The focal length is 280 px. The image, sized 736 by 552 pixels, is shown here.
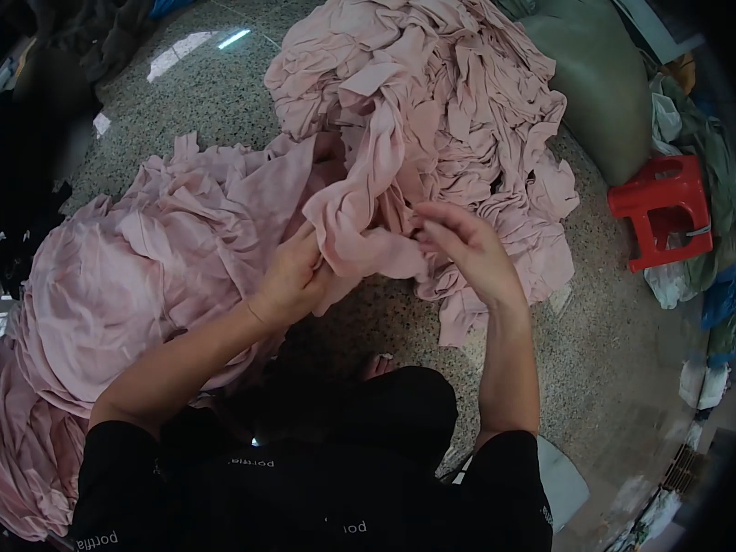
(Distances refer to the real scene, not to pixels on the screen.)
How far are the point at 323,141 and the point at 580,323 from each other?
1.01 meters

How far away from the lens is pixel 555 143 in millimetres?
783

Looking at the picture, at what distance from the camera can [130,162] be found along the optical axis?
52.3 cm

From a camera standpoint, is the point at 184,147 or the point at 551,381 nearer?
the point at 184,147

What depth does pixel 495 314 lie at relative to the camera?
0.909ft

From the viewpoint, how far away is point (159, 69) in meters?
0.52

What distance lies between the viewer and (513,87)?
55.8 cm

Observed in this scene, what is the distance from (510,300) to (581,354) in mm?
911

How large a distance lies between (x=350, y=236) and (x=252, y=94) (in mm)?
622

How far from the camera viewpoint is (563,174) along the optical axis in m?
0.67

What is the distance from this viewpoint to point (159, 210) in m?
0.34

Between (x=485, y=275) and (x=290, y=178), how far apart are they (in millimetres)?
351

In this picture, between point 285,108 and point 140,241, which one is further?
point 285,108

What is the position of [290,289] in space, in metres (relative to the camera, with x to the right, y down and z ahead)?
(-0.071, 0.013, 0.254)

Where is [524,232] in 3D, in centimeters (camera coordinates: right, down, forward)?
(35.6, -9.5, 56.6)

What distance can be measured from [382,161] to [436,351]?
498 mm

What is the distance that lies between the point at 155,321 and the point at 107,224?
22.1cm

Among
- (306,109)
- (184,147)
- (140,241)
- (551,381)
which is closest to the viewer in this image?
(140,241)

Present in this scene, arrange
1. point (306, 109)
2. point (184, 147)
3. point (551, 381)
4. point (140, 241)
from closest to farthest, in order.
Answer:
1. point (140, 241)
2. point (306, 109)
3. point (184, 147)
4. point (551, 381)

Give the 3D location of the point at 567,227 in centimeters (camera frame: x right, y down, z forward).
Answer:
(68.8, -15.8, 78.0)

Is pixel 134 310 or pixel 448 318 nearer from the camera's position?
pixel 134 310

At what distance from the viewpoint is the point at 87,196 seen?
49.0 cm

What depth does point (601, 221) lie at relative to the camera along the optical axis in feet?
2.73
